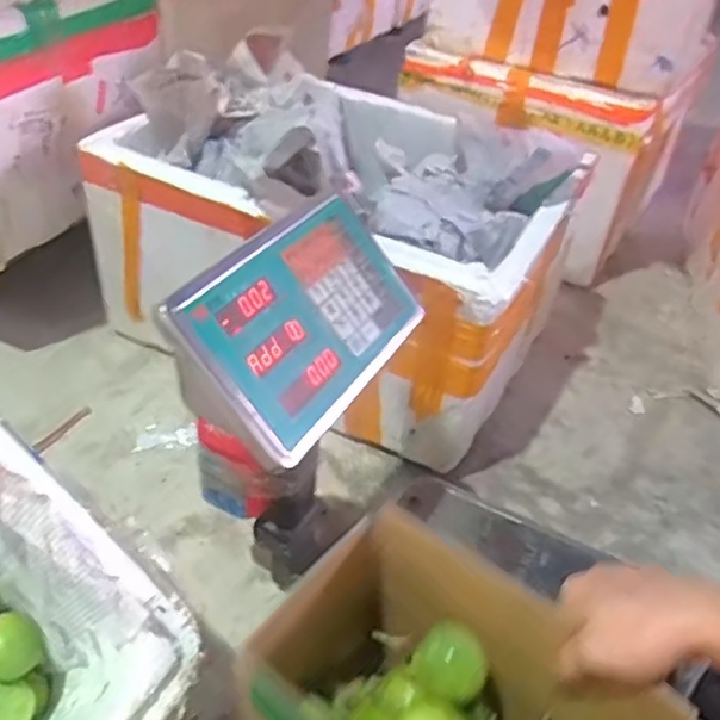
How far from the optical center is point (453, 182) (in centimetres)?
94.6

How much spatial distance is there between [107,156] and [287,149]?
248mm

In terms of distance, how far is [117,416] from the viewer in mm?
1021

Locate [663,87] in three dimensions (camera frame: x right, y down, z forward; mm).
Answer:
(480, -431, 1165)

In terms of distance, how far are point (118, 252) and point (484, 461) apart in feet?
1.954

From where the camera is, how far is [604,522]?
37.80 inches

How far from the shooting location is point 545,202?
3.118 feet

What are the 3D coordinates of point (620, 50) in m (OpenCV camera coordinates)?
(0.402, -0.478, 1.137)

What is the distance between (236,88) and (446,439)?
0.597 m

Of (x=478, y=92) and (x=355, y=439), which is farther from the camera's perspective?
(x=478, y=92)

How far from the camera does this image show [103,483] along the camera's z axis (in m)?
0.916

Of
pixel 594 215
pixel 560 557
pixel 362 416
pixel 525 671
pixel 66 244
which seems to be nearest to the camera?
pixel 525 671

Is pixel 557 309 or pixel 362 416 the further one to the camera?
pixel 557 309

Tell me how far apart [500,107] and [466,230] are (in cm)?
38.7

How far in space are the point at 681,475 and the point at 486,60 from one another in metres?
0.737

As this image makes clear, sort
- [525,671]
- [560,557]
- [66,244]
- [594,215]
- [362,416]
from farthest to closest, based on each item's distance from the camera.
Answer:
[594,215] > [66,244] > [362,416] > [560,557] > [525,671]

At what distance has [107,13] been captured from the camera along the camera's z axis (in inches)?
40.64

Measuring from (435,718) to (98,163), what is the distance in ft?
2.527

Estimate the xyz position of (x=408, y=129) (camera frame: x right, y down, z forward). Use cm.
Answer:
(7.6, -36.1, 115.3)

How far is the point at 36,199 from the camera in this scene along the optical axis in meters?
1.022

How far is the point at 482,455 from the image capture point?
1.074 m

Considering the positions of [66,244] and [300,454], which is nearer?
[300,454]

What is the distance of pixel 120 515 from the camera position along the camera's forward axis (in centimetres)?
88.9
